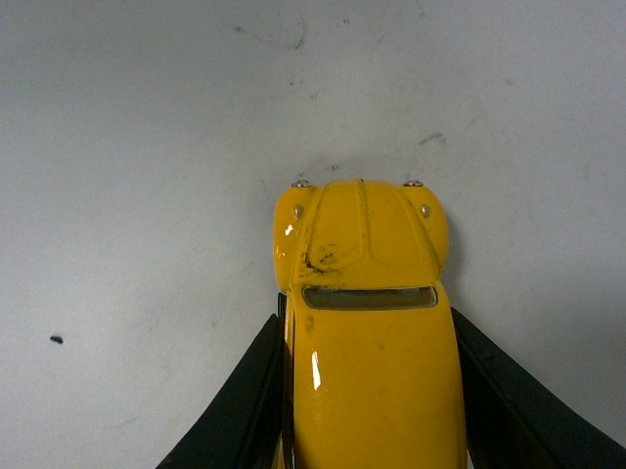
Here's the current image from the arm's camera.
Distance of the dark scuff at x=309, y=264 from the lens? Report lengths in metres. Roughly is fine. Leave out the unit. 0.09
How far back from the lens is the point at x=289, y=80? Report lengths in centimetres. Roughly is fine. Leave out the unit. 14
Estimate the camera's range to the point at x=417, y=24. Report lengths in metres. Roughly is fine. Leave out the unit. 0.14
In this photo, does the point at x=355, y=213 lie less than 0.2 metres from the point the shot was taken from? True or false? true
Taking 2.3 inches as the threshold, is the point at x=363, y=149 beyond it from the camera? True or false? true
